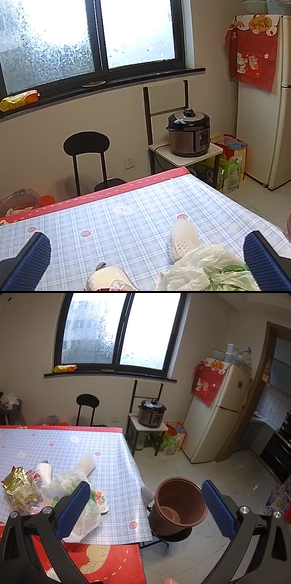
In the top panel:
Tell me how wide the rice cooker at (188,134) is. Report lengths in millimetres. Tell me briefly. The rice cooker at (188,134) is roughly 266 mm across.
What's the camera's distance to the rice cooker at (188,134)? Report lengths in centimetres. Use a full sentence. The z-distance from the camera to the rice cooker at (188,134) is 146.0 cm.
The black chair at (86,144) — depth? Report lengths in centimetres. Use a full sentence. In camera coordinates, the black chair at (86,144) has a depth of 120.9 cm.
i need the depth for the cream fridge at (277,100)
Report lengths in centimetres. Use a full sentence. The range from the camera to the cream fridge at (277,100) is 149.8 cm.
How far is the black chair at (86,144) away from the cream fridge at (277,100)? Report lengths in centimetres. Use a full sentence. The straight-line distance between the black chair at (86,144) and the cream fridge at (277,100) is 131.4 cm.
